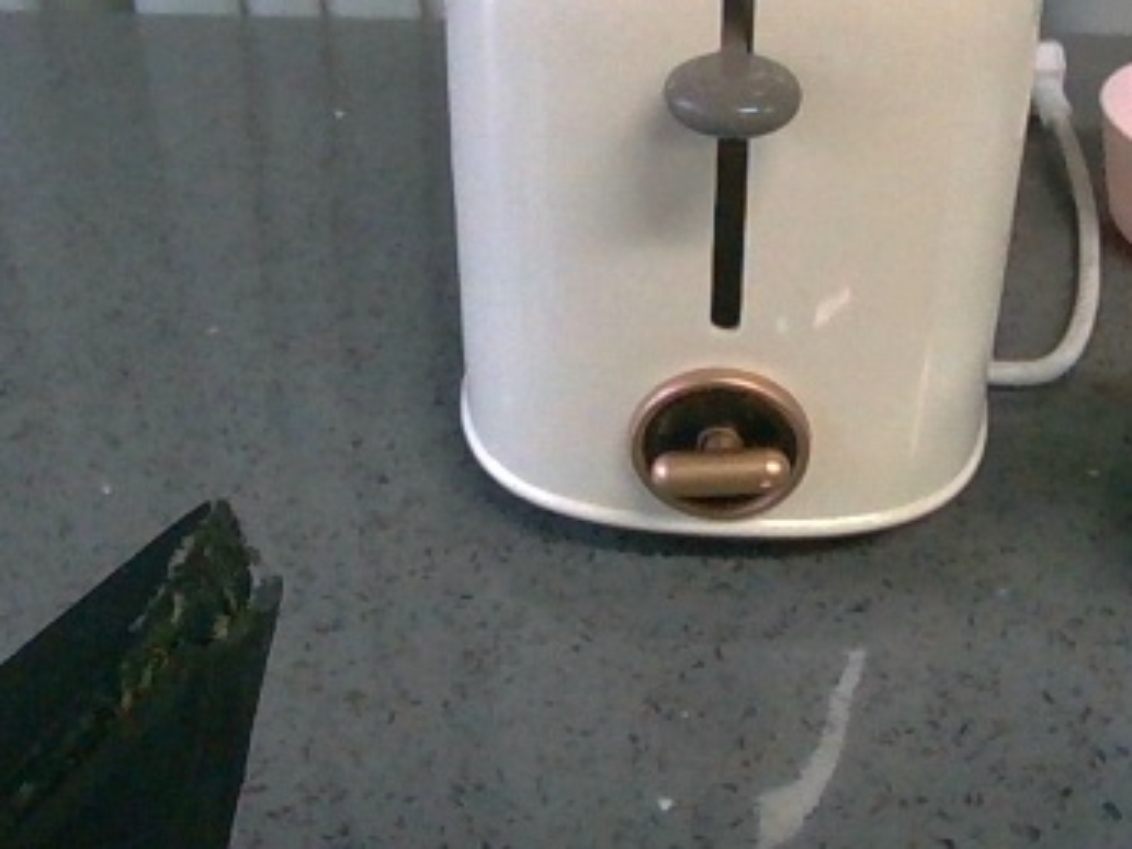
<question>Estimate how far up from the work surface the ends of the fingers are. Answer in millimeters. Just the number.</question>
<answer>156</answer>
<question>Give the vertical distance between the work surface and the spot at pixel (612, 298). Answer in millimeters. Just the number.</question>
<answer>78</answer>
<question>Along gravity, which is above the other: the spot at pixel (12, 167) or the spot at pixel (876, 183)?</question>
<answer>spot at pixel (876, 183)</answer>
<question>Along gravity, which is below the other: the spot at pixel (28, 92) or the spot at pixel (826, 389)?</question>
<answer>spot at pixel (28, 92)</answer>
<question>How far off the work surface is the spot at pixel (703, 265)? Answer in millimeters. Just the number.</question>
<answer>87</answer>
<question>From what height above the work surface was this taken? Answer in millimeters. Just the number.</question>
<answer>225</answer>
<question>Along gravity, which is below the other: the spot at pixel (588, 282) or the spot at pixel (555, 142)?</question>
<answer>spot at pixel (588, 282)</answer>
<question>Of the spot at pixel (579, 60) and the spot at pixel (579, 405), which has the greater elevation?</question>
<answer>spot at pixel (579, 60)</answer>
